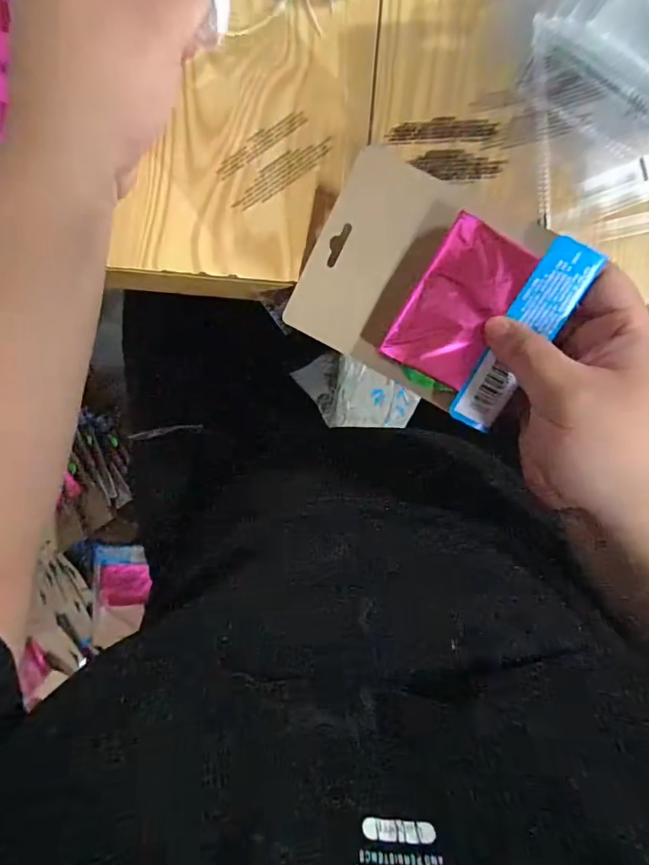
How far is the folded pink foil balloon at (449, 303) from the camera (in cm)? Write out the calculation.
Edge pixels: (490, 227), (404, 370)
Actual size ≈ 9.7 cm
Size in the image = √((490 − 404)² + (370 − 227)²) = 167 px
Focal length ≈ 480 px
Depth = focal length × actual size / size in the image = 480 × 9.7 / 167 = 27.9 cm
